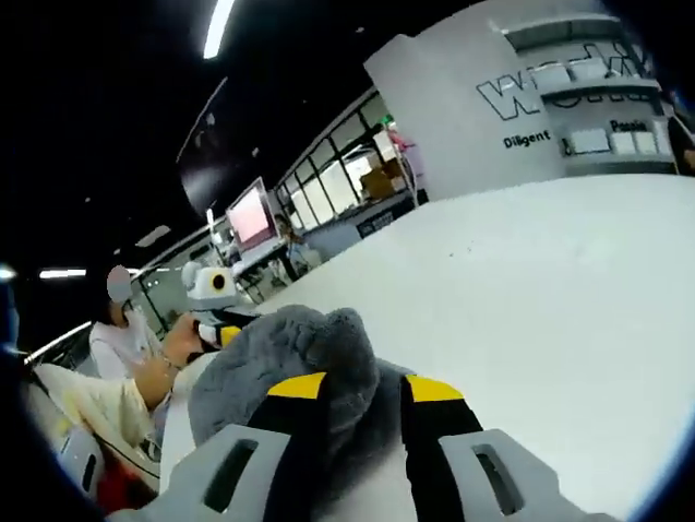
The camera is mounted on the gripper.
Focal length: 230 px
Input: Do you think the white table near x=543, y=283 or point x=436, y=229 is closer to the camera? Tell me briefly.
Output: It looks like the white table near x=543, y=283 is nearer.
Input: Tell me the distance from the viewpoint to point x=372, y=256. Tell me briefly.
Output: Roughly 612 mm.
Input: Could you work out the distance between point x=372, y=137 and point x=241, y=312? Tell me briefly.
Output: They're about 3865 mm apart.
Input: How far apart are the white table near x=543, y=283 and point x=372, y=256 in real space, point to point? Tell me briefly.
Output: About 447 mm.
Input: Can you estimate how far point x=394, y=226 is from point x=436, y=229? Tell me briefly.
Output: Somewhere around 277 mm.
